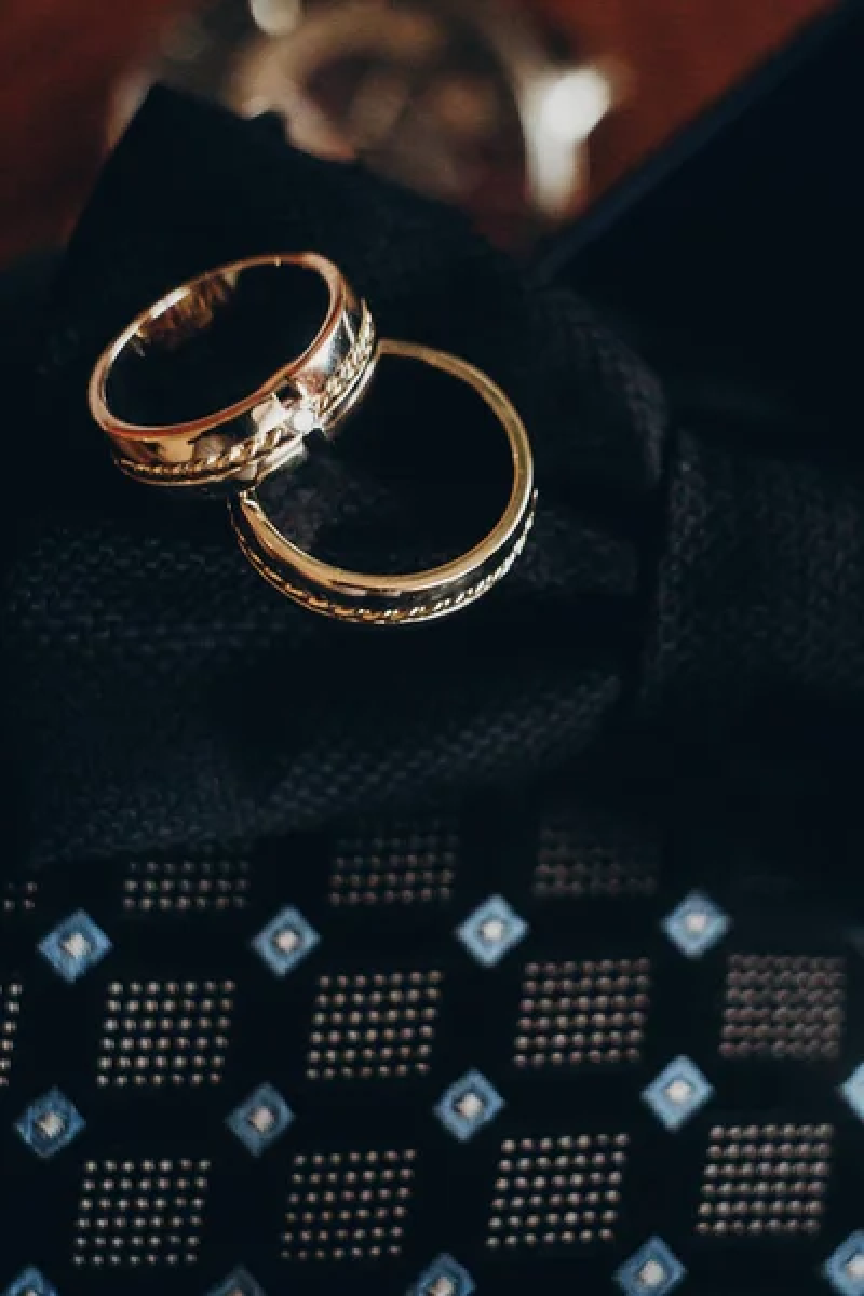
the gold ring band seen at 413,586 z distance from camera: 0.15 m
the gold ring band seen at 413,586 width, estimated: 0.02 m
